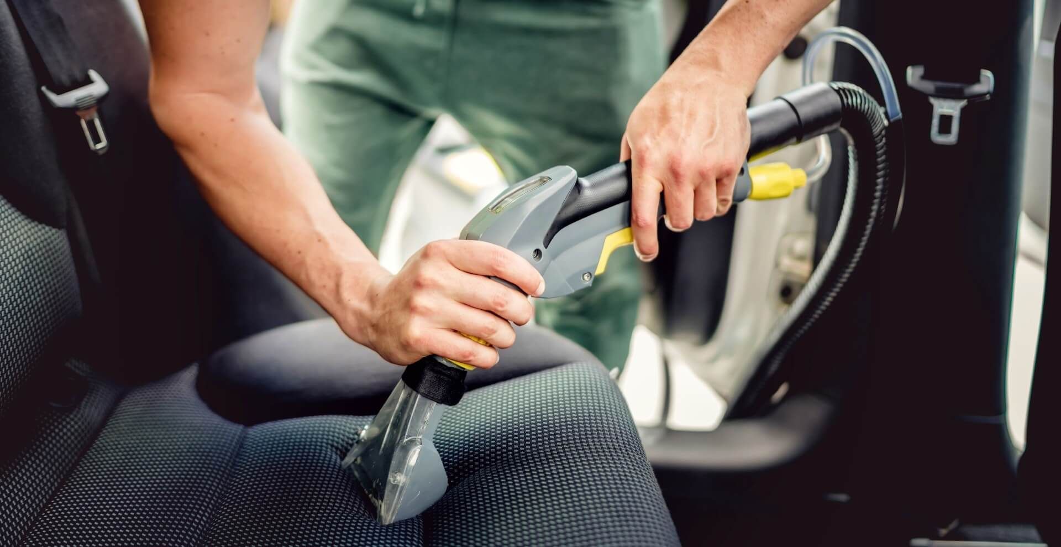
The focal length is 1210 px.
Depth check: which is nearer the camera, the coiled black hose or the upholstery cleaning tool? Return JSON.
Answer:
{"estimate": "upholstery cleaning tool"}
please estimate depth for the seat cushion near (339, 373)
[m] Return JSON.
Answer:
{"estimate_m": 1.2}
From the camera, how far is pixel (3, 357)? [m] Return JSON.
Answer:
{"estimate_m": 1.1}
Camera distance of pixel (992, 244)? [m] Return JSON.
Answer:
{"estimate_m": 1.4}
